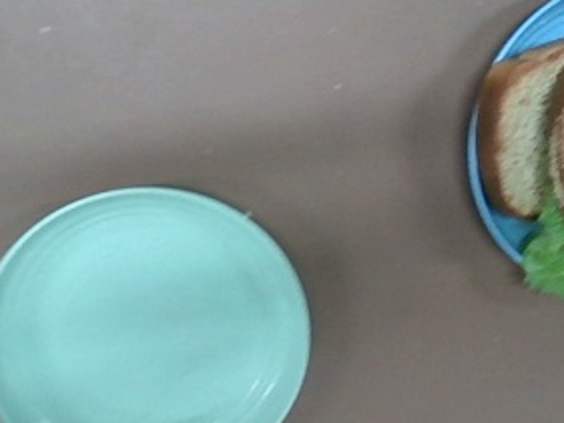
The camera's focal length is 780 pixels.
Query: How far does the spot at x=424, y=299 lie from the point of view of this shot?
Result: ~51.7 cm
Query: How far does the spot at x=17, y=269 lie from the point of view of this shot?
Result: ~45.7 cm
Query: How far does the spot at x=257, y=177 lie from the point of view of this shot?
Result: ~48.1 cm
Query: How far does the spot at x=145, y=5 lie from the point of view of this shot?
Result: ~44.8 cm
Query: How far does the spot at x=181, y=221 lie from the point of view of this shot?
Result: ~46.9 cm
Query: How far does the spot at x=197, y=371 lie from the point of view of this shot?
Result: ~49.9 cm
